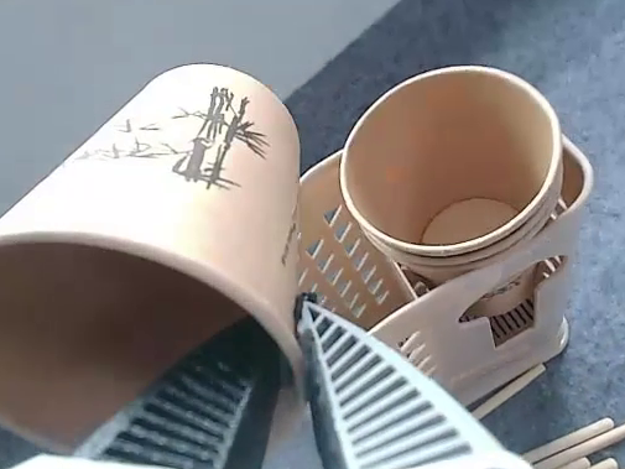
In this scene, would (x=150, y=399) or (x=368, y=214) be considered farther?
(x=368, y=214)

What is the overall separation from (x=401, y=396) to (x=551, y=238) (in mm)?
130

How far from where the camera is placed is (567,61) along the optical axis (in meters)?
0.41

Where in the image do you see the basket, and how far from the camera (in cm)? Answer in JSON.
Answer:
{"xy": [461, 322], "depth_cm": 23.2}

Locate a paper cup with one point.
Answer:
[140,236]

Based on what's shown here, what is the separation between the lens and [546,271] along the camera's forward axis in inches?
9.43

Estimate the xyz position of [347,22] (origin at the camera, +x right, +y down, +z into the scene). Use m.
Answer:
(0.030, -0.184, 0.482)

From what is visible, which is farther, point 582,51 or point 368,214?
point 582,51

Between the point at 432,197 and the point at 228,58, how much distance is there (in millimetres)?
243

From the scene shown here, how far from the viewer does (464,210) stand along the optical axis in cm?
26.3

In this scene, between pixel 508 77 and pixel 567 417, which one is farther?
pixel 567 417

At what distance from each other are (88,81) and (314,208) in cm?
22.6

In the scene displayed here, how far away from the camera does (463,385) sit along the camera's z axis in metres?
0.30

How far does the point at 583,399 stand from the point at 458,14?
32.1cm

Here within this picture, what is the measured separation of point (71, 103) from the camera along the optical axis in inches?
15.16

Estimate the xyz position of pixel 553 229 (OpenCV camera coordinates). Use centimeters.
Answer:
(8.5, -0.2, 19.8)

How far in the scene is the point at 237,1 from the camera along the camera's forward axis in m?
0.41

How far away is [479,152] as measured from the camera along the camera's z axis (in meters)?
0.24

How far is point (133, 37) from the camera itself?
0.38m
